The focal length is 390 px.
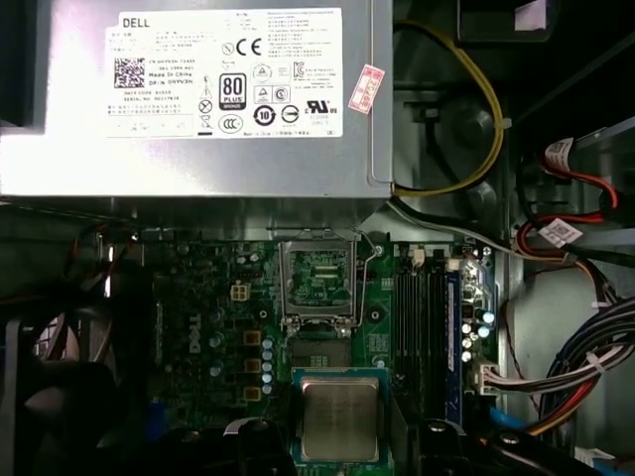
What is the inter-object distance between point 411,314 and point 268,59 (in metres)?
0.186

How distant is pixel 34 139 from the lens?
0.414 ft

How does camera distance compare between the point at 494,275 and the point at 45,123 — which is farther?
the point at 494,275

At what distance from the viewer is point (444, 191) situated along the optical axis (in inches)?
8.92

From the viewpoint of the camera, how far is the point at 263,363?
260 millimetres

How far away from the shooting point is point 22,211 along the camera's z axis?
0.502 feet

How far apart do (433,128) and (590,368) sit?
17.4 centimetres

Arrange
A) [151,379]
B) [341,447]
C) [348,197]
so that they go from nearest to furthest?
1. [348,197]
2. [341,447]
3. [151,379]

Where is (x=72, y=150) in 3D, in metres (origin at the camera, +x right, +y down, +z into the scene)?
(-0.080, -0.030, 0.126)

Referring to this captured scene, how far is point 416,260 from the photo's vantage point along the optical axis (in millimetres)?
246

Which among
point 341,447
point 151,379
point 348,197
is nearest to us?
point 348,197

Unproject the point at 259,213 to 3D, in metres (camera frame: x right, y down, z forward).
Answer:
(-0.026, -0.013, 0.175)

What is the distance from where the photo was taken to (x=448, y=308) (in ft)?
0.804

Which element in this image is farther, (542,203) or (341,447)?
(542,203)

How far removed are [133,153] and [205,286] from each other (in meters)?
0.153

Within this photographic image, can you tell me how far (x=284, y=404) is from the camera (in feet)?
0.447

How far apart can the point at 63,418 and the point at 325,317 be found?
0.152 m

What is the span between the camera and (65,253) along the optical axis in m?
0.182

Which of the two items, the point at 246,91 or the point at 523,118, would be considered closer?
the point at 246,91

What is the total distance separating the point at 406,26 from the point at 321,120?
0.328 feet

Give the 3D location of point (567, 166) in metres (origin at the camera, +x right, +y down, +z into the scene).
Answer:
(0.131, -0.040, 0.204)

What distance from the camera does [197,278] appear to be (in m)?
0.266

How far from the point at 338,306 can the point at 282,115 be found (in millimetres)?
161
